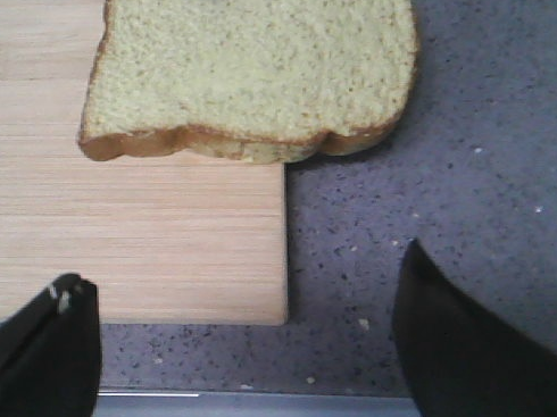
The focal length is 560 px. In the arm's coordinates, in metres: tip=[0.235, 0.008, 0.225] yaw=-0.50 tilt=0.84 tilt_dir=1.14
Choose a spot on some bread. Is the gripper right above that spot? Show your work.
Bread: at (252, 50)
Spot straight below the gripper: (270, 372)
Offset right in the image ~ 0.000 m
Offset up in the image ~ 0.128 m
Image right, in the arm's axes = (cos(yaw), sin(yaw)) = (cos(-0.50), sin(-0.50)) = (0.878, -0.479)
Image up, in the arm's axes = (-sin(yaw), cos(yaw)) = (0.479, 0.878)
Move = offset right * image right + offset up * image up = 0.000 * (0.878, -0.479) + 0.128 * (0.479, 0.878) = (0.061, 0.112) m
Goal = tip + move = (0.235, 0.008) + (0.061, 0.112) = (0.296, 0.120) m
Distance to move = sqrt(0.061**2 + 0.112**2) = 0.128 m
Lined up (within 0.02 m)? 0.128 >= 0.02, so no
